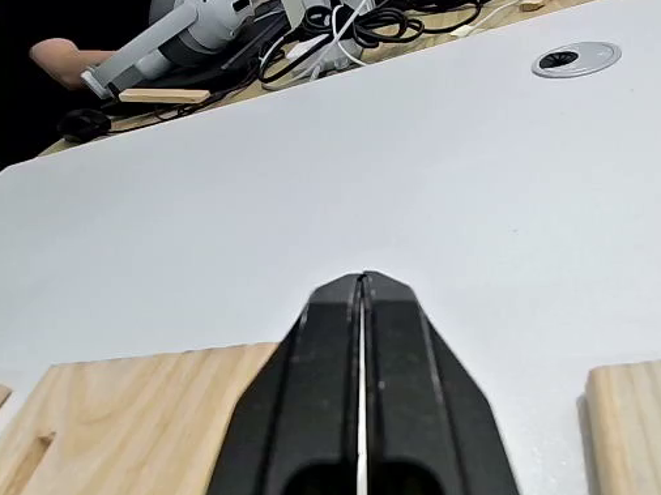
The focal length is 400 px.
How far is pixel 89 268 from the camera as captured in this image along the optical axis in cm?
30.8

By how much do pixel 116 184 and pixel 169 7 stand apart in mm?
340

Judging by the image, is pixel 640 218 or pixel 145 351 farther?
pixel 145 351

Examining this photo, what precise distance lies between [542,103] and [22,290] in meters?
0.40

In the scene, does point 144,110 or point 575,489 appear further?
point 144,110

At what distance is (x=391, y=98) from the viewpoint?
13.65 inches

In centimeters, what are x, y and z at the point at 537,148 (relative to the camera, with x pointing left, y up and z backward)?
(-12.1, 5.8, -22.4)

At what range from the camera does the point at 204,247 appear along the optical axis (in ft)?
0.89

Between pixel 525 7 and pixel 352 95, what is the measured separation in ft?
0.73

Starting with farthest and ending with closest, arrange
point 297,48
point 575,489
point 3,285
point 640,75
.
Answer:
point 297,48 → point 3,285 → point 640,75 → point 575,489

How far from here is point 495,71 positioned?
315 millimetres

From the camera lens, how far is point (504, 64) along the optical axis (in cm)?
32.0

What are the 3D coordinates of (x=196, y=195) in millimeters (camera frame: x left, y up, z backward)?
(109, 43, -336)

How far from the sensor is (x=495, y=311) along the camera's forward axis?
15.5cm

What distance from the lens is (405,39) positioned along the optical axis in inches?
18.02

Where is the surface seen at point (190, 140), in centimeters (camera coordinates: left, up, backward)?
(15.1, 11.6, -44.8)

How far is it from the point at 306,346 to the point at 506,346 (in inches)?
4.09

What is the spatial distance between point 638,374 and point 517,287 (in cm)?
6.4

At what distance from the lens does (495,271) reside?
0.560 feet

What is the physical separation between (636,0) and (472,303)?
347mm

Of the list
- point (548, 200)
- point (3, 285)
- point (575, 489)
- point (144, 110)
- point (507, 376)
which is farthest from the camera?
point (144, 110)

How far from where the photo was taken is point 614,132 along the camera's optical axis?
209mm

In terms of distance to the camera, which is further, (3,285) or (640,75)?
(3,285)
